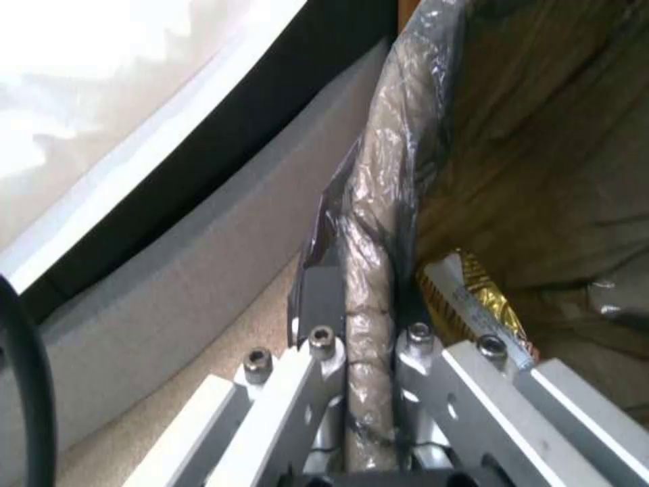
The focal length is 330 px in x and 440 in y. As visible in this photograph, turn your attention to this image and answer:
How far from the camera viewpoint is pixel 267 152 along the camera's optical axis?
512mm

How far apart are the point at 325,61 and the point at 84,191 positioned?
390mm

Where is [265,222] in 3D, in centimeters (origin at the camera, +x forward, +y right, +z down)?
(54.6, -9.4, -3.3)

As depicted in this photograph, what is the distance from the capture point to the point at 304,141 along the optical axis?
55.7 cm

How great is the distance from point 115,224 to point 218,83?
17.3 centimetres

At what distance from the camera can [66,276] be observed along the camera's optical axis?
14.95 inches

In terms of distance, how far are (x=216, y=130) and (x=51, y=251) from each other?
0.21 metres

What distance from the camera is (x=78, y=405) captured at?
1.465ft

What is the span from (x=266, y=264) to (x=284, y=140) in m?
0.17

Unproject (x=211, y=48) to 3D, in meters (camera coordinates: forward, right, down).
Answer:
(0.342, -0.114, -0.155)

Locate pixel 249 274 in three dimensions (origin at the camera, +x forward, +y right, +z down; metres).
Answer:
(0.562, -0.123, 0.032)

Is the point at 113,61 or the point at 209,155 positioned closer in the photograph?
the point at 113,61

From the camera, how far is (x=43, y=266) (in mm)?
303

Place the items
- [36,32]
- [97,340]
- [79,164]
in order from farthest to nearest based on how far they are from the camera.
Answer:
[97,340] → [79,164] → [36,32]

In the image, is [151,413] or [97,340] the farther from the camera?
[151,413]

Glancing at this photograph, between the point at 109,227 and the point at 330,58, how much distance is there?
38.6 cm

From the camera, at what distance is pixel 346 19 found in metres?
0.56

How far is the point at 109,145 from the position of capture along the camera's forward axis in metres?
0.30

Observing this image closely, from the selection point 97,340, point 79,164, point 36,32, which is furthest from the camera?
point 97,340

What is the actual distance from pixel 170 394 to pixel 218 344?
0.297 feet

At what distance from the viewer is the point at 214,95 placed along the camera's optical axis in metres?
0.35

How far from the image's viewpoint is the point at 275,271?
0.62 meters

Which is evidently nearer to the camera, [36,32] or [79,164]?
[36,32]
